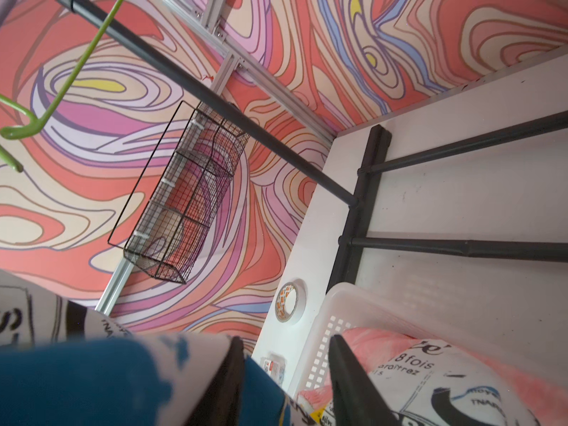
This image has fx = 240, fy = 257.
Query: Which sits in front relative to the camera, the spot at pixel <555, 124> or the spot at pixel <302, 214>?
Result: the spot at pixel <555, 124>
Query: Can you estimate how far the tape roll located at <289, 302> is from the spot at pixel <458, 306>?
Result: 370 mm
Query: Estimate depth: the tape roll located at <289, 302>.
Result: 598 mm
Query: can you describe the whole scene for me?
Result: it's a tilted close-up view with dark gripper fingers at the bottom, near some printed plastic packaging and a whitish plastic bin. behind that there's a white surface with dark bars, and a wall covered in swirly pink, orange and purple patterns. a bright green hooked piece pokes in at the top left.
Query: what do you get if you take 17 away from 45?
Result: 45 minus 17 is 28.
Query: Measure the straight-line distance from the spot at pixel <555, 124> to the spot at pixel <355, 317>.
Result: 343 mm
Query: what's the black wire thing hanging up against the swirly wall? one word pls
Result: basket
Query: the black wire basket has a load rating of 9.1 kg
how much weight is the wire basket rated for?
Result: 9.1 kg
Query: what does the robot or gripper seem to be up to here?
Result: handling printed plastic bags
